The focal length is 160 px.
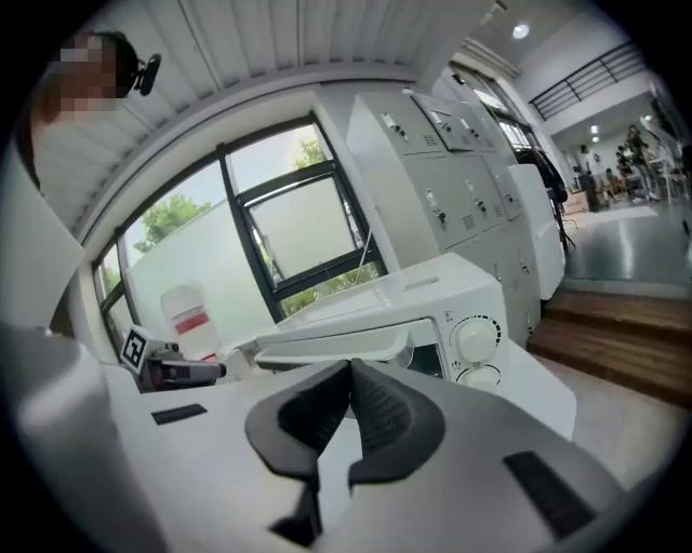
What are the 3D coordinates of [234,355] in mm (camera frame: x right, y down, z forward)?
(-711, 480, 825)

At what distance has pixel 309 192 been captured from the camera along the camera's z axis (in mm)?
1382

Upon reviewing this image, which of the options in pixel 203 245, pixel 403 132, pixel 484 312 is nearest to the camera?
pixel 484 312

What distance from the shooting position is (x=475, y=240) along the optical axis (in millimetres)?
684

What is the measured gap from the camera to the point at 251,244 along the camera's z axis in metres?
1.188

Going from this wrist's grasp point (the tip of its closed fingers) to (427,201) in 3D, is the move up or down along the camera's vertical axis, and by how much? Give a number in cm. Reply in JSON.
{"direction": "up", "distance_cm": 38.8}

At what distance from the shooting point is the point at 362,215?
132.8 centimetres

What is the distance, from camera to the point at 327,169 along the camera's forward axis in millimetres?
1310

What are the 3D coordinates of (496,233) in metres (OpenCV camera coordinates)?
(0.808, -0.243, 0.709)

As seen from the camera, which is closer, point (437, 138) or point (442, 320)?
point (442, 320)

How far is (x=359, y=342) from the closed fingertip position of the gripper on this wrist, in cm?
11.6

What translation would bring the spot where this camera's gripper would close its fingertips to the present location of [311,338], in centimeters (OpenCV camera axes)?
(-5.7, 4.9, 15.4)

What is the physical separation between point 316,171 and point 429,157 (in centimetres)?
101.8

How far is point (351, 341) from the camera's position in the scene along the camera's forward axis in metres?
0.221

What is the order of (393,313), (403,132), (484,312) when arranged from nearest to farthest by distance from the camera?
(484,312), (393,313), (403,132)

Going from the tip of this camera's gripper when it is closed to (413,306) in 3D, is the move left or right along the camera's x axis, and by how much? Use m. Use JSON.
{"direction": "right", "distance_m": 0.078}

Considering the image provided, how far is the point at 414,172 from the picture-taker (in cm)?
63.3

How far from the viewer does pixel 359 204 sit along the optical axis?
1.322m

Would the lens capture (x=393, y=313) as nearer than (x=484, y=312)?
No

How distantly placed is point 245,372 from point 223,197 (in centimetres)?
149.1

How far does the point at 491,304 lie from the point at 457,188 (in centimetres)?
81.2

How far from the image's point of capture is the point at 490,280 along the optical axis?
5.38 inches

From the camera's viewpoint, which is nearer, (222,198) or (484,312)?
(484,312)

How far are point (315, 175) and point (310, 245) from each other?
2.103 ft

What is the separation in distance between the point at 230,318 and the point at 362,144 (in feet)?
5.448

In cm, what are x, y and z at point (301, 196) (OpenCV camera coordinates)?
(-44.6, -74.6, 137.0)

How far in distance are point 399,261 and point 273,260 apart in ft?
3.469
